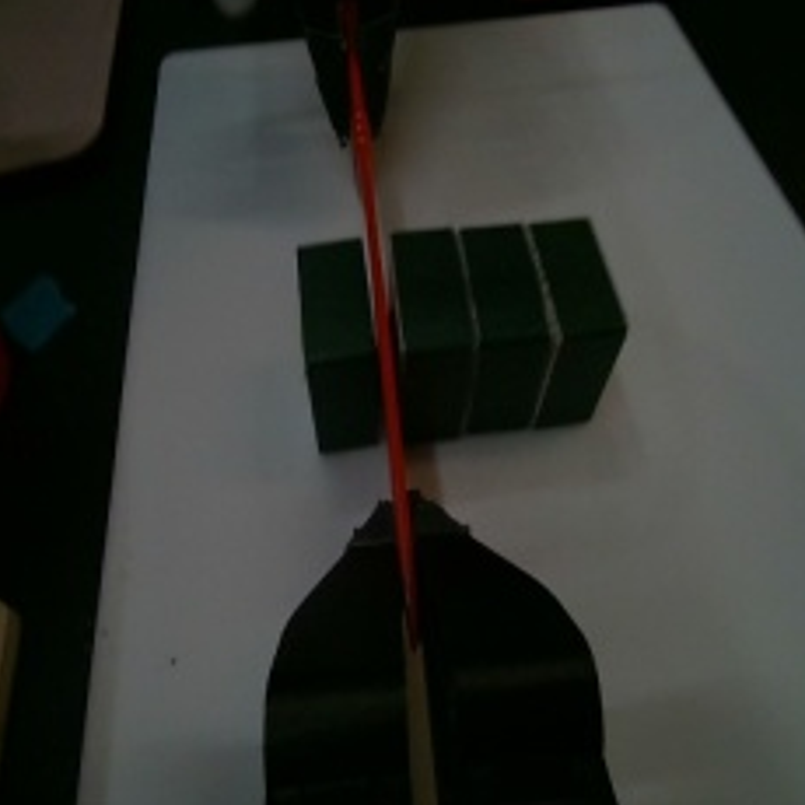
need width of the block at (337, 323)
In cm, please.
1.8 cm

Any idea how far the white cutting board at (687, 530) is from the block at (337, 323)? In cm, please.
11.3 cm

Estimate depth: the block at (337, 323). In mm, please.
149 mm

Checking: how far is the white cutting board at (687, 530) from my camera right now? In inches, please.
6.3 in

